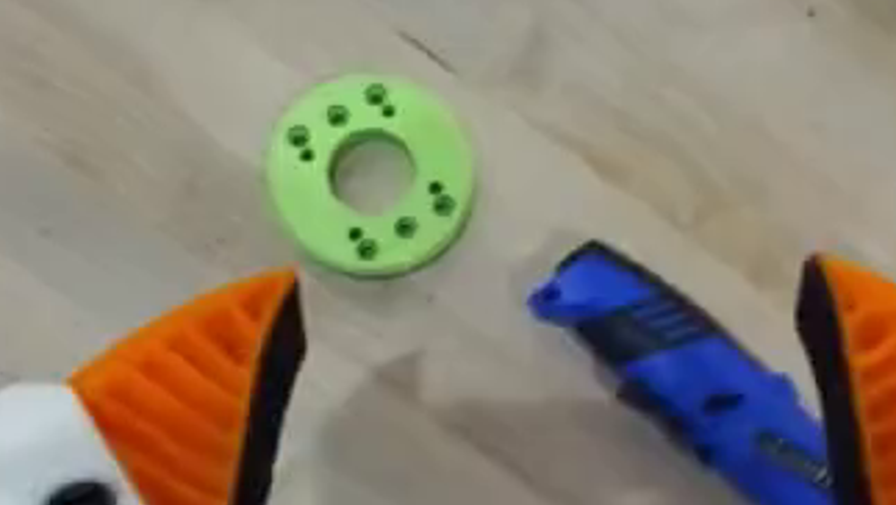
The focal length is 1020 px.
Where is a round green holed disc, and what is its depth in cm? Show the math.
Position in the image: (359, 109)
Edge pixels: (267, 176), (472, 176)
Apparent size = 472 - 267 = 205 px
Physical size ≈ 8.7 cm
Distance = focal length · physical size / apparent size = 1020 · 8.7 / 205 = 43.3 cm
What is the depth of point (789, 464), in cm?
42.2
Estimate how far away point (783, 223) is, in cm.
48.4
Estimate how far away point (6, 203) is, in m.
0.43
